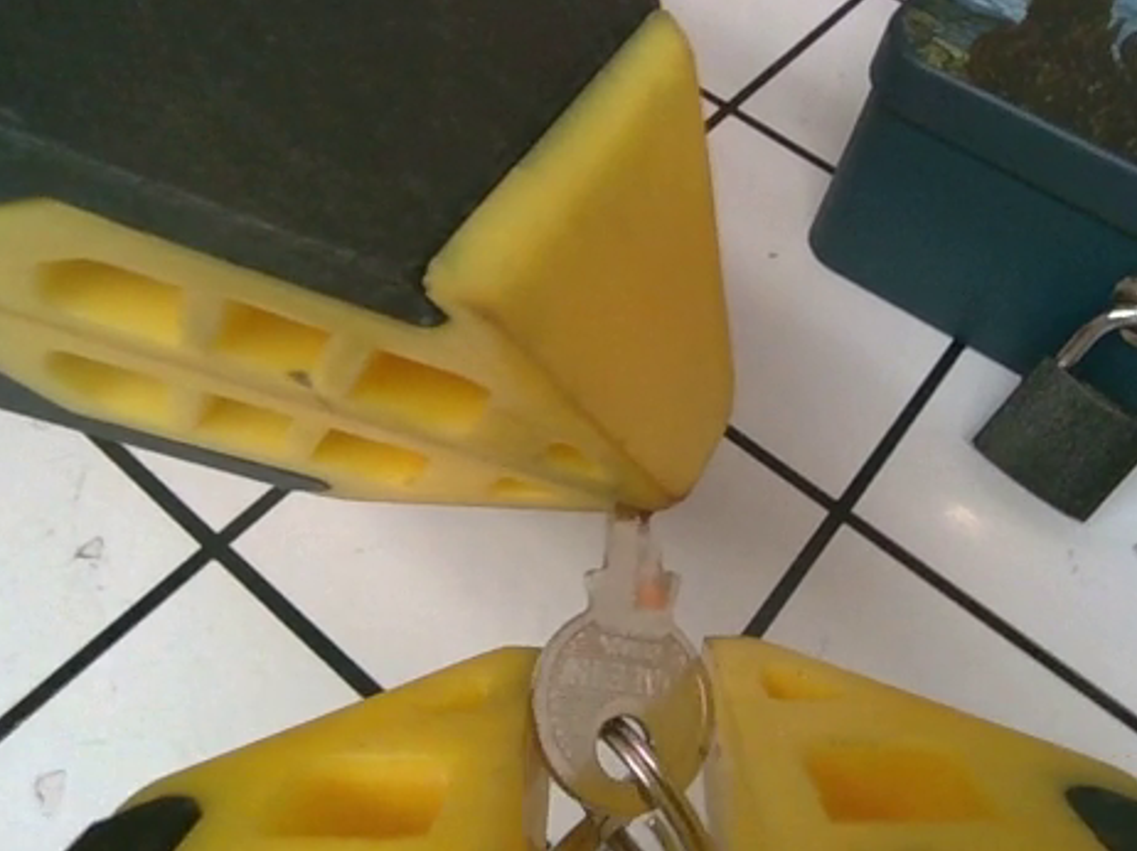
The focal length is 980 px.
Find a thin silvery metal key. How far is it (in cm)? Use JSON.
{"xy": [618, 657], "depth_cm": 8.2}
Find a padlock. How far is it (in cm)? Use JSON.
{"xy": [1057, 436], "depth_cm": 22.8}
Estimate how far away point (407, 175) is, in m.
0.06
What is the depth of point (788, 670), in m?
0.08
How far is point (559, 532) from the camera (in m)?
0.22
